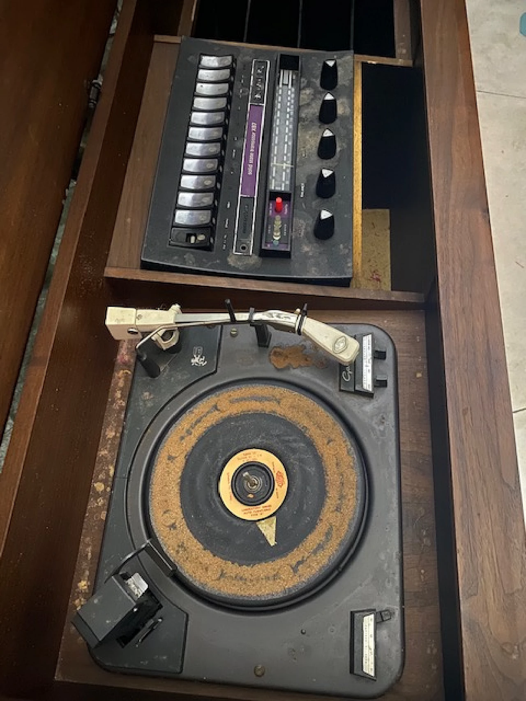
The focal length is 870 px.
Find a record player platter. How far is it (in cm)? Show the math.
Position in the image: (257, 486)
Opposite edges: (236, 605), (276, 384)
Size in the image = sqrt((276 - 236)^2 + (605 - 384)^2) = 225 px
Physical size: about 25.8 cm
Distance = focal length * physical size / size in the image = 870 * 25.8 / 225 = 99.8 cm
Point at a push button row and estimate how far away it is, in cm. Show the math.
Position in the image: (203, 155)
Opposite edges: (189, 247), (217, 57)
Size in the image = sqrt((217 - 189)^2 + (247 - 57)^2) = 192 px
Physical size: about 26.3 cm
Distance = focal length * physical size / size in the image = 870 * 26.3 / 192 = 119.2 cm
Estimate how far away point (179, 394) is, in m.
1.063
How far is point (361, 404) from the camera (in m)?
1.048
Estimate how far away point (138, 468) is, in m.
1.024
